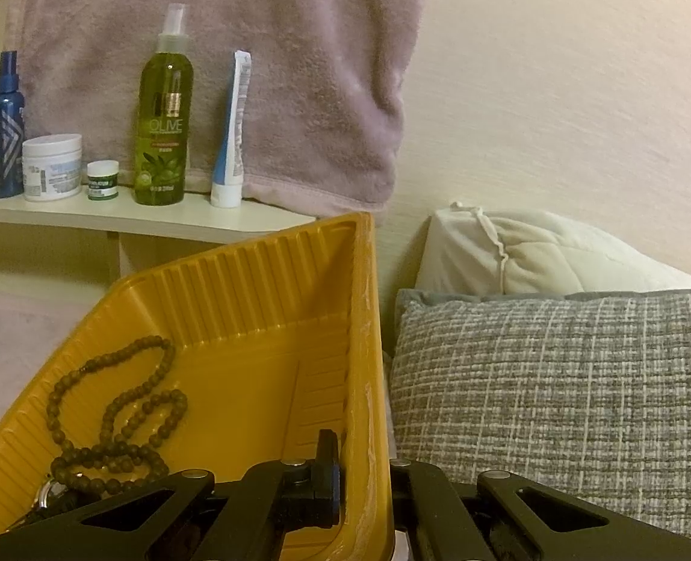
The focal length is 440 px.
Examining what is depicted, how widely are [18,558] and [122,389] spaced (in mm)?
253

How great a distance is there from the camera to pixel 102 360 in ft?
0.88

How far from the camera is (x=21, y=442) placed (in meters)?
0.16

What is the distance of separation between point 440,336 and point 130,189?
0.31 metres

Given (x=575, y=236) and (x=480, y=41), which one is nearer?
(x=575, y=236)

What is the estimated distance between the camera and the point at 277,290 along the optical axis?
325 millimetres

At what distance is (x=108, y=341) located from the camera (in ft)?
0.94

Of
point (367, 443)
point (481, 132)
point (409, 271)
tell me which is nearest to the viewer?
point (367, 443)

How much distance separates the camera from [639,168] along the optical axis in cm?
42.4

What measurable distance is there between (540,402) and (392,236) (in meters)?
0.27

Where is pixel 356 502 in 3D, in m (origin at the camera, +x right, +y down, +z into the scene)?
(0.002, 0.046, 0.089)

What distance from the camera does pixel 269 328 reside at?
0.33 meters

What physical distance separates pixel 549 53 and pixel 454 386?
1.113 ft

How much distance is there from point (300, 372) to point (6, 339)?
10.53 inches

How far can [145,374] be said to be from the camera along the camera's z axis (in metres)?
0.30

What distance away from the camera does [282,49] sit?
351 mm

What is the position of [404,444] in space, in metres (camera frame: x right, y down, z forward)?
(0.038, 0.103, 0.278)

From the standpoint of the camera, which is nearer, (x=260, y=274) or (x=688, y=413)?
(x=688, y=413)

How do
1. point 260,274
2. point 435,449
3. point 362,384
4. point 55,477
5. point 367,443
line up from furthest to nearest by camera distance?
point 260,274, point 435,449, point 55,477, point 362,384, point 367,443

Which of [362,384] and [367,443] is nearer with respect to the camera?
[367,443]

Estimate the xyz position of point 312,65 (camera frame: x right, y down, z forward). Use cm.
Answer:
(-2.7, -18.0, 35.3)

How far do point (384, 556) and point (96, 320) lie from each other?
0.890ft

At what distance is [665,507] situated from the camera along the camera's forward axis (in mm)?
154
